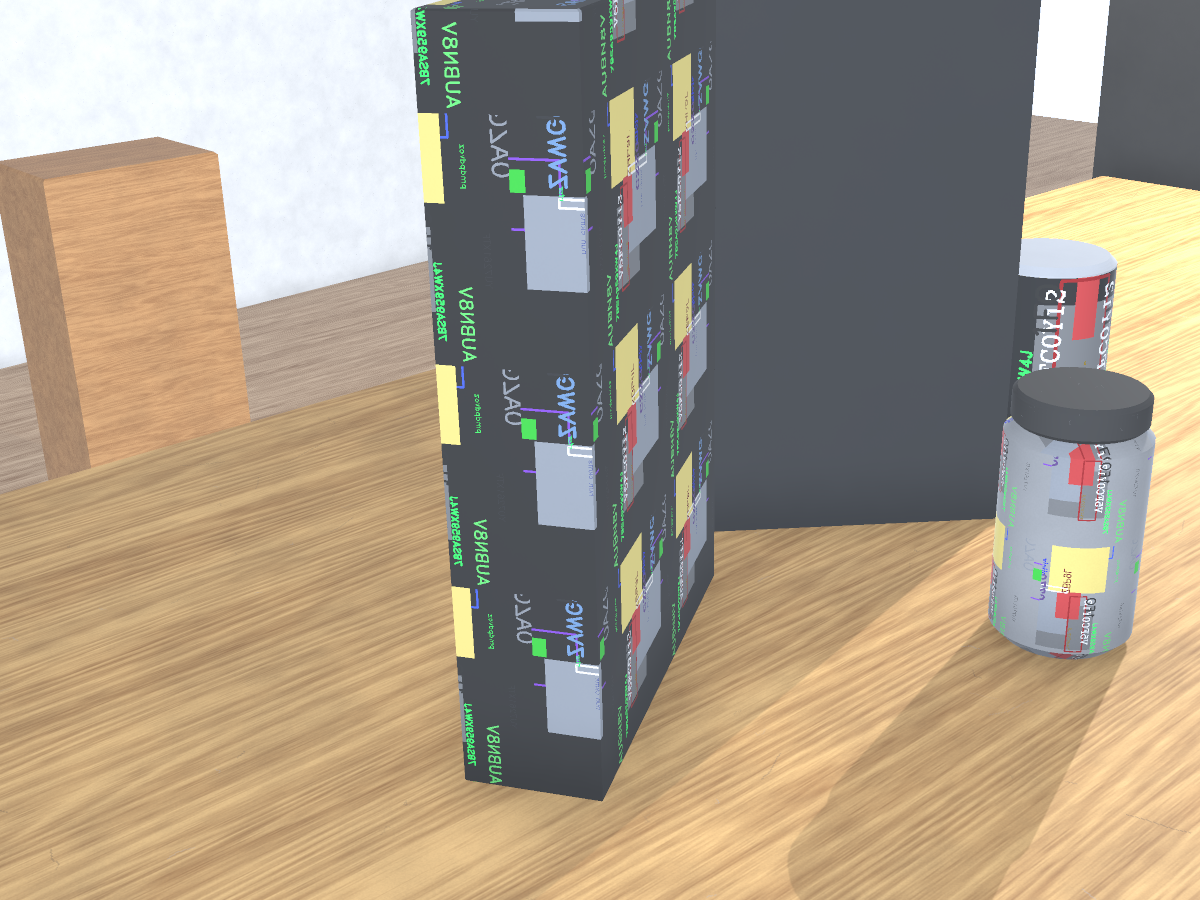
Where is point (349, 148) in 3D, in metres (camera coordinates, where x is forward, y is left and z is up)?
(3.737, 0.625, 0.752)

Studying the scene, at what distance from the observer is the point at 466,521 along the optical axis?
53.5cm

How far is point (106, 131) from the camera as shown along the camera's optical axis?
3.28 meters

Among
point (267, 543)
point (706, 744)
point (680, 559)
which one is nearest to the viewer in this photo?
point (706, 744)

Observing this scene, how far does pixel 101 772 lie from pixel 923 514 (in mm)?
424

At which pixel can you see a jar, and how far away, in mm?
[1071, 511], 621 mm

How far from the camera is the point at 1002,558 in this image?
0.65 m

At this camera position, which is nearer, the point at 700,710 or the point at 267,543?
the point at 700,710

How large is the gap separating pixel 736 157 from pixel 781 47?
0.177 ft

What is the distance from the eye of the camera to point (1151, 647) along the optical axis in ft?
2.17

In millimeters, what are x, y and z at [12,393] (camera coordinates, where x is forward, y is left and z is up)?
(3104, 1218, 117)

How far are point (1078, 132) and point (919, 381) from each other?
5042 mm

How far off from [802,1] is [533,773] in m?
0.37

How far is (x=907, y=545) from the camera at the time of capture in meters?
0.76

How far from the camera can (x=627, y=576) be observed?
1.874ft

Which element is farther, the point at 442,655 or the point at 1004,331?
the point at 1004,331

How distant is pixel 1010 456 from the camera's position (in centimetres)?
63.5

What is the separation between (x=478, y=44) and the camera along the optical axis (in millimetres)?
468
